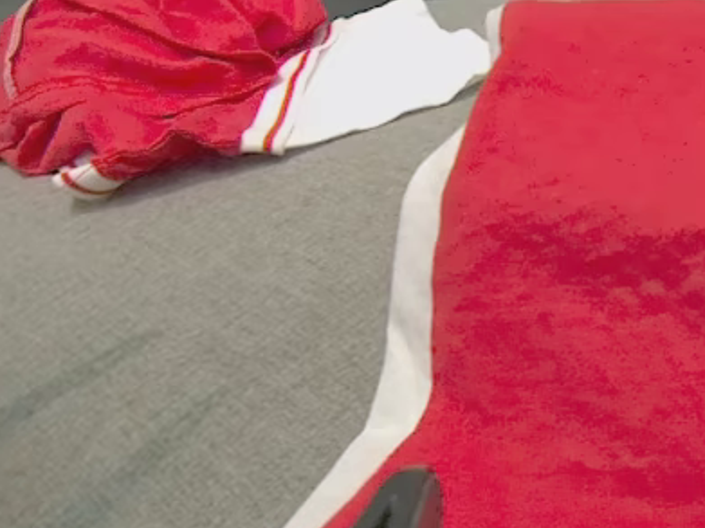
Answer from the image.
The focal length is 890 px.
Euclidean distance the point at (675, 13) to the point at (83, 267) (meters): 0.234
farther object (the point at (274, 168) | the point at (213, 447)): point at (274, 168)
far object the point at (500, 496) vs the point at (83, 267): point at (83, 267)
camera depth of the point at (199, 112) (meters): 0.423
